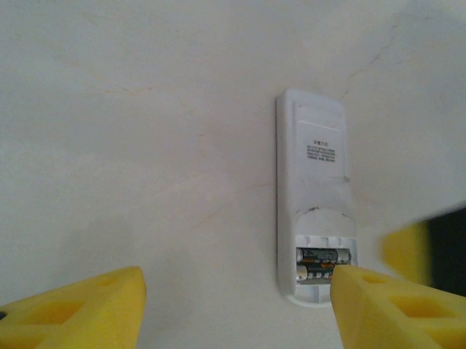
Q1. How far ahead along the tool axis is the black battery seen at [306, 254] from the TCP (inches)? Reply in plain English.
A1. Along the gripper's pointing direction, the black battery seen at [306, 254] lies ahead of the fingertips by 2.7 in.

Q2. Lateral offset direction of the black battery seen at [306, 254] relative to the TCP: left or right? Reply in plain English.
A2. Aligning the TCP with the black battery seen at [306, 254] requires a shift to the right.

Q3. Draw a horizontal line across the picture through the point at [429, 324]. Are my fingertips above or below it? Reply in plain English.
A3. The fingertips appear above the point at [429, 324] in the picture.

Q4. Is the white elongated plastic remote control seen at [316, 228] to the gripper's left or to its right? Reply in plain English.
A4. Horizontally, the white elongated plastic remote control seen at [316, 228] is offset from the gripper to the right.

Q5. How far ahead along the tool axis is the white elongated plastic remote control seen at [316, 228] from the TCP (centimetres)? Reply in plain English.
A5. Ignoring sideways offset, the white elongated plastic remote control seen at [316, 228] is ahead of the fingertips along the gripper's axis by 7.8 cm.

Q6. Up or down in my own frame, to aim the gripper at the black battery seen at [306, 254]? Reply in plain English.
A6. In the gripper's own frame, pointing straight at the black battery seen at [306, 254] requires the gripper to move down.

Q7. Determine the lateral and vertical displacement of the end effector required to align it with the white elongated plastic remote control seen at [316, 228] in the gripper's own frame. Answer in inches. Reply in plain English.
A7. The alignment correction needed for the white elongated plastic remote control seen at [316, 228] in the gripper's frame is 2.0 in to the right and 1.5 in down.

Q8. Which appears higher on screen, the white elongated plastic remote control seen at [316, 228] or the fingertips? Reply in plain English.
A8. In the image, the white elongated plastic remote control seen at [316, 228] appears higher than the fingertips.

